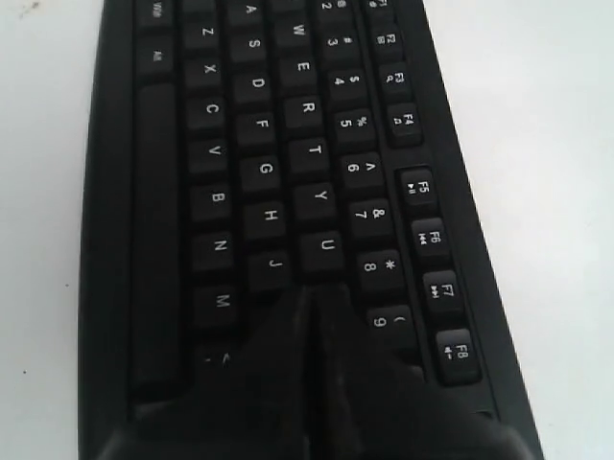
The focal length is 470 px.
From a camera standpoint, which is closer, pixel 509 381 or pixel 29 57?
pixel 509 381

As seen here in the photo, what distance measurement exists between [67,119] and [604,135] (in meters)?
0.229

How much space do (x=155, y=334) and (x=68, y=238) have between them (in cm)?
6.3

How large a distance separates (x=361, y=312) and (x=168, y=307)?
65mm

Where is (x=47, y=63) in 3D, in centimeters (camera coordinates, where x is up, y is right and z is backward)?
(6.8, -11.9, -22.0)

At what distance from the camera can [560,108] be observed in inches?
7.98

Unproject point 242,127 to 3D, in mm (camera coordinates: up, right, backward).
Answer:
(32, -25, -184)

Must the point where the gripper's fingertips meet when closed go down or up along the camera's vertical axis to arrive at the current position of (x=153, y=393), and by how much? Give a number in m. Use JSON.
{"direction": "down", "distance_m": 0.025}

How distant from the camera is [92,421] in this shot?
15.2cm

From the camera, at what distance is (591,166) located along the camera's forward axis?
0.634 feet

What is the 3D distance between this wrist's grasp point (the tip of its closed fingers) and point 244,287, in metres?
0.049

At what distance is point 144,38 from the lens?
0.663ft

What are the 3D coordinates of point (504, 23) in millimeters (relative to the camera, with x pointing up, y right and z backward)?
(86, 91, -218)

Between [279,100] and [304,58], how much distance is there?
21mm

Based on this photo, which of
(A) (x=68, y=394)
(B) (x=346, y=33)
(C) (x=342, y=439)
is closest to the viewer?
(C) (x=342, y=439)

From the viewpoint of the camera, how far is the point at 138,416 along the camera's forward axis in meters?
0.150

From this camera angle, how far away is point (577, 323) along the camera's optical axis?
0.564 feet

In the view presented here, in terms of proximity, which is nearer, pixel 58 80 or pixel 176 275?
pixel 176 275

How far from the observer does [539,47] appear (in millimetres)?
214

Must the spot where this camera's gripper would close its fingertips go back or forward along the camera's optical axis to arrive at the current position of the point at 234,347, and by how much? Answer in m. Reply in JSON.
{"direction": "forward", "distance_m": 0.034}

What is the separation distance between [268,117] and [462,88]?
0.287 ft

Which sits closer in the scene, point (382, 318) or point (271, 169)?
point (382, 318)

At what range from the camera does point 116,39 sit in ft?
0.677

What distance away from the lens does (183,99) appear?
191mm

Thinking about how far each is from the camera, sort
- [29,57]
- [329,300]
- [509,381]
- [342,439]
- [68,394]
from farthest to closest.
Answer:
1. [29,57]
2. [68,394]
3. [509,381]
4. [329,300]
5. [342,439]

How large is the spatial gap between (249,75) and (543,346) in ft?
0.493

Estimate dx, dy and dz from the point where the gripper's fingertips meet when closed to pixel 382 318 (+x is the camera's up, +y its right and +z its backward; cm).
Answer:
(-0.2, 2.3, -3.6)
